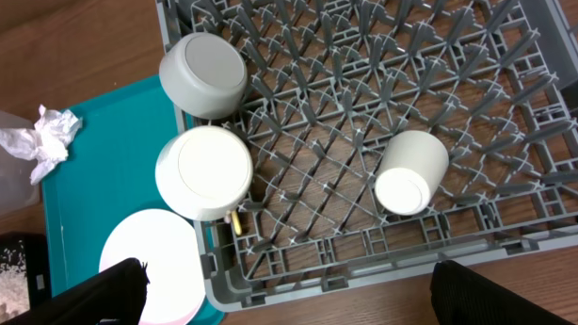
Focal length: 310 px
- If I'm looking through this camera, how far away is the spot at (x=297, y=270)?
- About 419 millimetres.
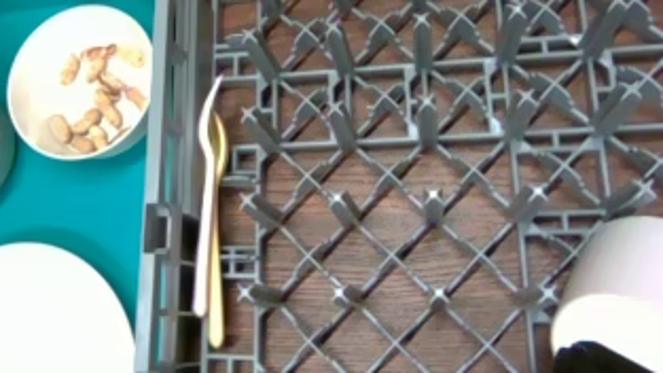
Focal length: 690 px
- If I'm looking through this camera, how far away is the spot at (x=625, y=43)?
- About 473 millimetres.
